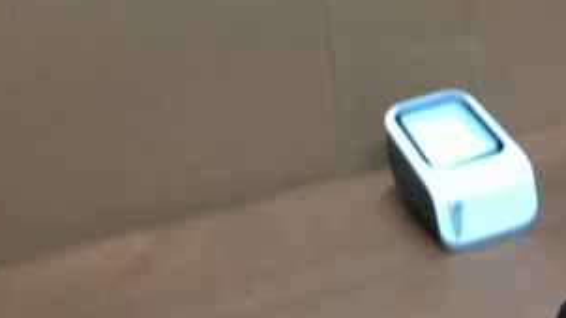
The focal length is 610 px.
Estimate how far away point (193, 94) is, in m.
0.62
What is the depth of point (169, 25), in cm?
59.6
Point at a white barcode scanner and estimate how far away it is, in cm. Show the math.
Position in the image: (460, 163)
Edges: (436, 92), (485, 239)
Size in pixels = sqrt((485 - 436)**2 + (239 - 92)**2) = 155 px
Real size ~ 14.2 cm
Distance = focal length * real size / size in pixels = 610 * 14.2 / 155 = 55.9 cm
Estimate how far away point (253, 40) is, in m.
0.61
